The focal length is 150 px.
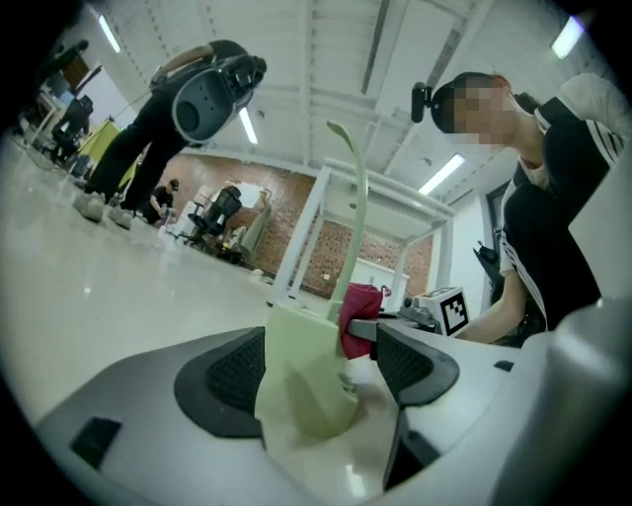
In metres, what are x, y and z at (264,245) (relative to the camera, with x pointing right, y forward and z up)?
(-1.129, 2.807, 0.136)

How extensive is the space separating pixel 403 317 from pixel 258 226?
259.8cm

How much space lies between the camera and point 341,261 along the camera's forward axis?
287.3cm

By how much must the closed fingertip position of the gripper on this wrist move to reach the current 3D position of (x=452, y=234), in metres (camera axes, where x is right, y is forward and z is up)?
(0.726, 0.567, 0.153)

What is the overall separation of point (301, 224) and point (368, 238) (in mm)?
2623

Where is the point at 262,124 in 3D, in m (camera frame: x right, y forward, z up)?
(-1.318, 2.562, 2.842)

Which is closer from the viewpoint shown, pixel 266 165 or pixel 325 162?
pixel 325 162

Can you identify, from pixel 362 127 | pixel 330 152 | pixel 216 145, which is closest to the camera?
pixel 362 127

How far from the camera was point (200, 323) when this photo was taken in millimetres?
228

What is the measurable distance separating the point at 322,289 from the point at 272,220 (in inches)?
66.87

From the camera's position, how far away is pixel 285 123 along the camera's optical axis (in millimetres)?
2458

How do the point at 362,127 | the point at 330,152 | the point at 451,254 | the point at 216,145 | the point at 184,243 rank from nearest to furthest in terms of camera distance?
the point at 451,254, the point at 184,243, the point at 362,127, the point at 330,152, the point at 216,145

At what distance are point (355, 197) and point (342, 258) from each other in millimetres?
2185

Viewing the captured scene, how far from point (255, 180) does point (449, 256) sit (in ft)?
12.409

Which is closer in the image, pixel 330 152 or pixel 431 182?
pixel 431 182

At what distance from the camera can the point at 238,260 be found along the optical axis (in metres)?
2.518

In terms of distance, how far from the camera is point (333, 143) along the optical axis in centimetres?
270.4

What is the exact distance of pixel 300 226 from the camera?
62.9 centimetres

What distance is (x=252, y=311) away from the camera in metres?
0.431

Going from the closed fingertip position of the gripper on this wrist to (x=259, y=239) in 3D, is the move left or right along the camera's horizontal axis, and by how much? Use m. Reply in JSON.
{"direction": "left", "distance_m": 1.126}

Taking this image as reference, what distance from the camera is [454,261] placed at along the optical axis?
7.638 ft

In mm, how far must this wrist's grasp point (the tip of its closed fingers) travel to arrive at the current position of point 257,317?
370

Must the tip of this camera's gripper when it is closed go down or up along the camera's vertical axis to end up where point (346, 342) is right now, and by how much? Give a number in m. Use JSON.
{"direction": "down", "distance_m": 0.079}

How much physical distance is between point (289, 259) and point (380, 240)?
281.5 cm

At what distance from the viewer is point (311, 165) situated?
133.63 inches

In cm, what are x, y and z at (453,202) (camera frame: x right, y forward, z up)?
(295.6, 260.9, 113.3)

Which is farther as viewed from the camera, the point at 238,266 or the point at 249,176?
the point at 249,176
